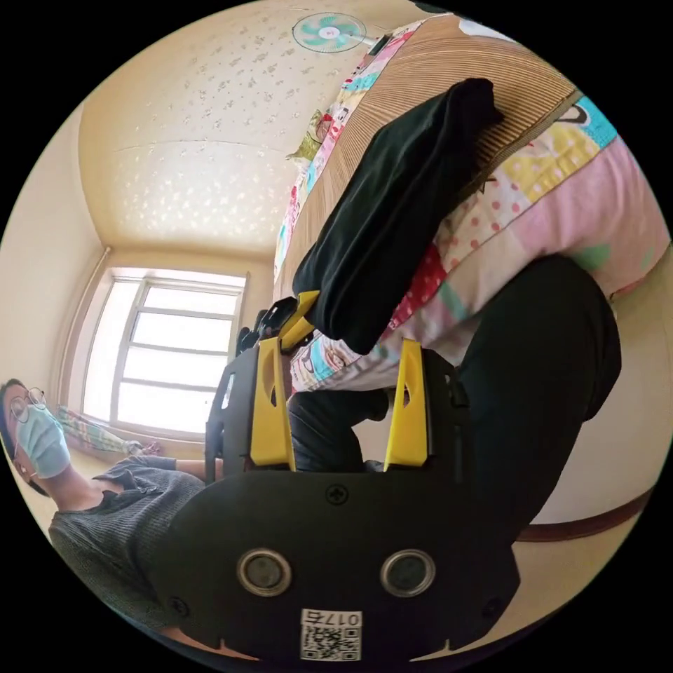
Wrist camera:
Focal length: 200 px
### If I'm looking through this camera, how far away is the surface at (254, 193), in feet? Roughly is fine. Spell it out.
Five feet.

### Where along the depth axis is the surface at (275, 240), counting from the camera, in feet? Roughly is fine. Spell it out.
Seven feet.

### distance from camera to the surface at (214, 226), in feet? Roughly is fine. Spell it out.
Six feet.

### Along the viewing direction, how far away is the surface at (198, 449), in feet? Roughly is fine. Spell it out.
Five feet.

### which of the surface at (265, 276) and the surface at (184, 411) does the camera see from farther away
The surface at (265, 276).

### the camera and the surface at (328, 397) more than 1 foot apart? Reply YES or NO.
YES.

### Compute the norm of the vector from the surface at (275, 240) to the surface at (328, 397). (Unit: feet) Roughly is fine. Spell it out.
Seven feet.

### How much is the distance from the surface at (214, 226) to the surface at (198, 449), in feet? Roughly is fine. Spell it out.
Eight feet.

